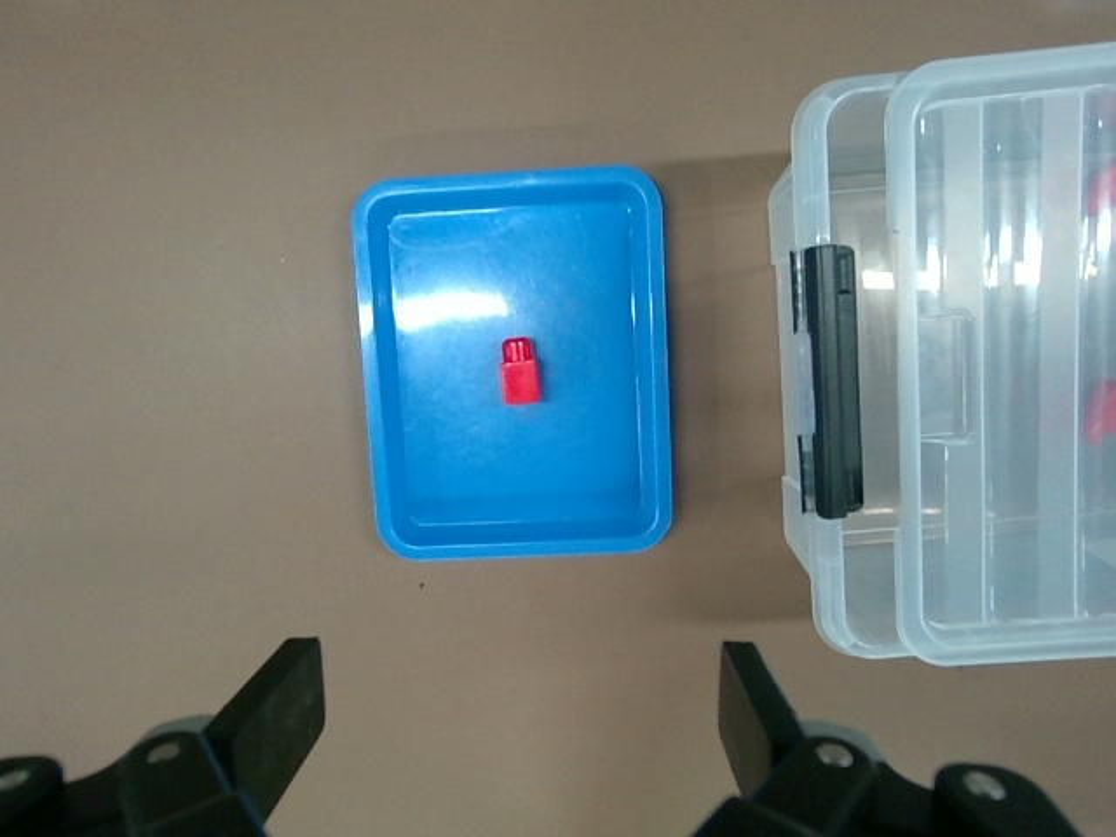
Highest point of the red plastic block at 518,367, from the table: 3 centimetres.
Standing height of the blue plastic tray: 3 centimetres.
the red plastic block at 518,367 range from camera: 58 centimetres.
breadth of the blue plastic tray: 26 centimetres.
